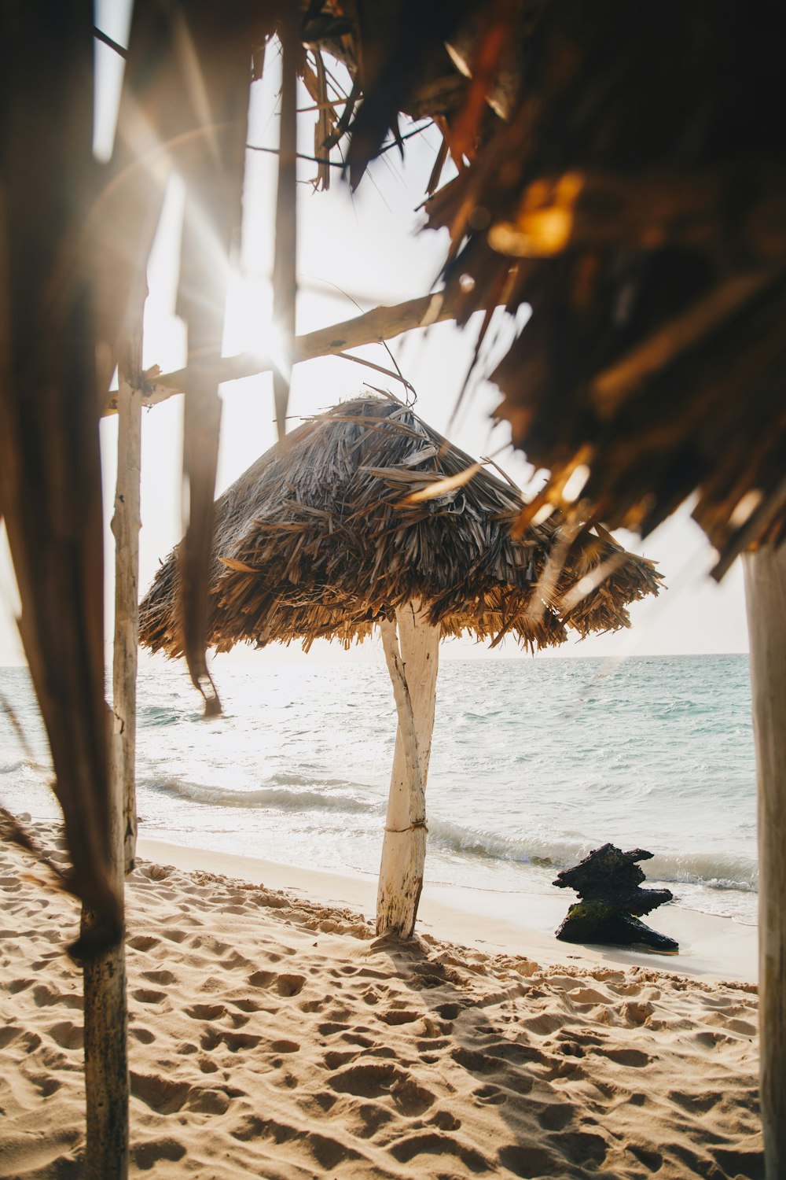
Give me the range from the camera to the weathered wooden post at [125, 585]. Answer: 343.3 cm.
Range to the point at [60, 100]? Answer: 90.3 cm.
Please tell me the depth of the point at [741, 38] as seen from the camera. Answer: 97.7 cm.
Please report the distance between the lens and the point at [192, 309]. Answer: 100.3 cm.
Compute the depth of the point at [620, 206] in camera coordinates. Answer: 90.2 cm.
